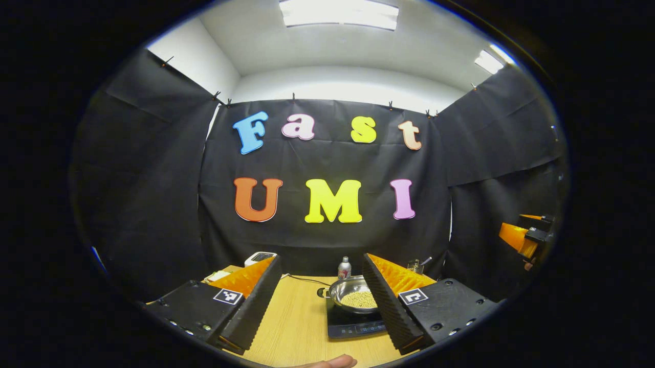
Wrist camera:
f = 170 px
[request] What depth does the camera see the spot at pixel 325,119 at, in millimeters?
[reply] ~1129 millimeters
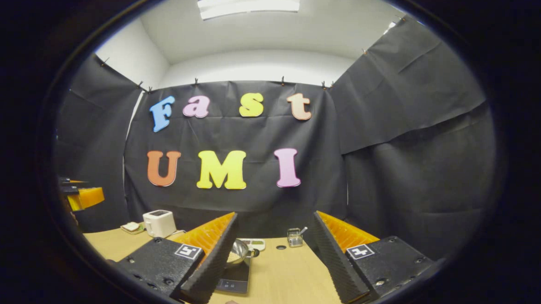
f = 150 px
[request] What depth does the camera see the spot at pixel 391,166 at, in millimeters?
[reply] ~584 millimeters
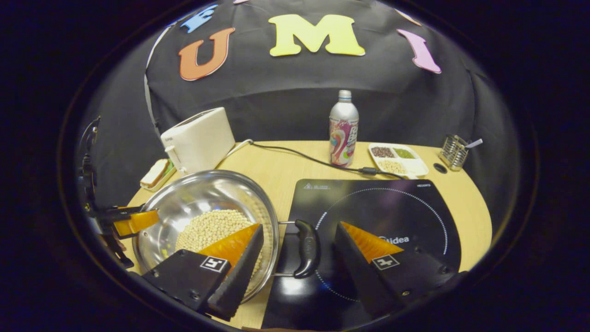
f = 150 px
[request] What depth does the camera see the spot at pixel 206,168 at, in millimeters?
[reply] ~344 millimeters
